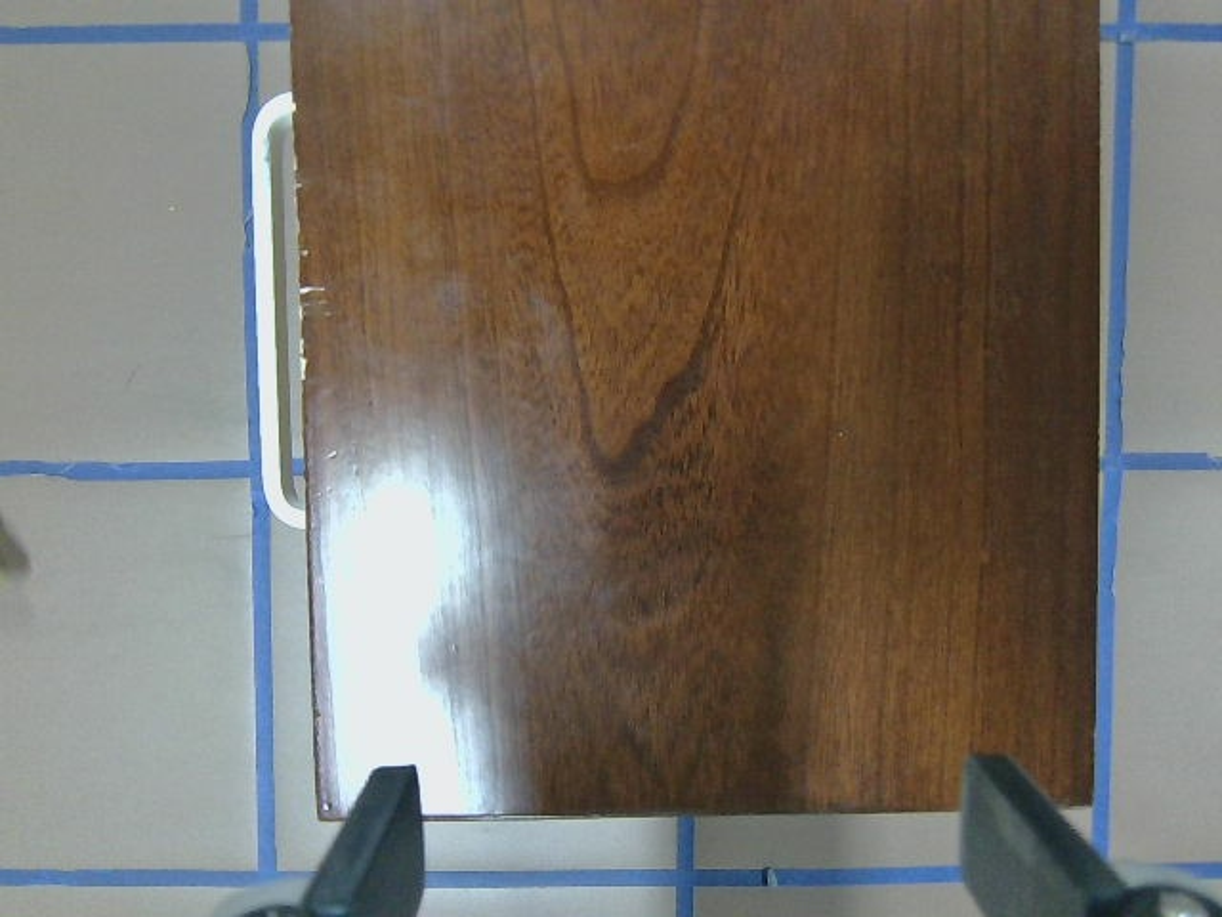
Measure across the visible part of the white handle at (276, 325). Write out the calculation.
Actual span: about 17.2 cm
Edge pixels: (270, 100), (282, 520)
Span in the image = sqrt((282 - 270)^2 + (520 - 100)^2) = 420 px
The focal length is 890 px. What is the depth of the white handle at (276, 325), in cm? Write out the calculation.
Depth = focal length * actual span / span in the image = 890 * 17.2 / 420 = 36.4 cm
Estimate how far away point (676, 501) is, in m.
0.291
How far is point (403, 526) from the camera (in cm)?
28.9
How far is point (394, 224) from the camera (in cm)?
28.4
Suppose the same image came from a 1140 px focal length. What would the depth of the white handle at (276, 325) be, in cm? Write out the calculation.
Depth = focal length * actual span / span in the image = 1140 * 17.2 / 420 = 46.7 cm
